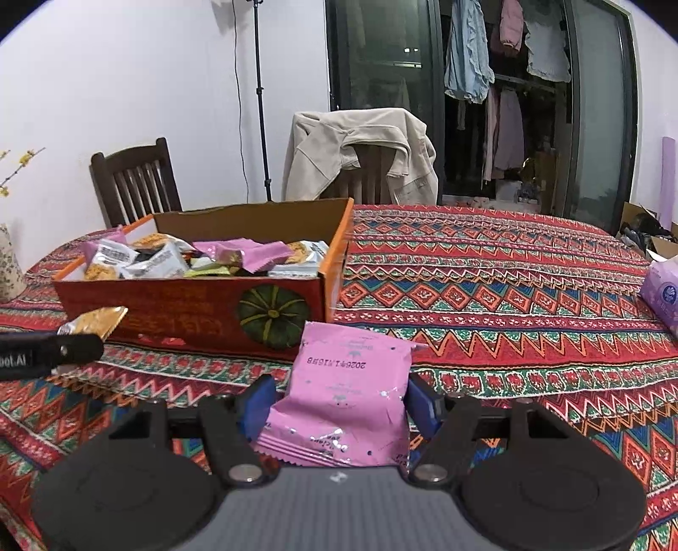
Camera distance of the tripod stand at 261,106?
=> Approx. 57.7 inches
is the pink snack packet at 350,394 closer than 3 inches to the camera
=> No
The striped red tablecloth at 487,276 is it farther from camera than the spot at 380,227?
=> No
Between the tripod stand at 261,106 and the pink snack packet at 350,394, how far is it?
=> Approx. 71.7 inches
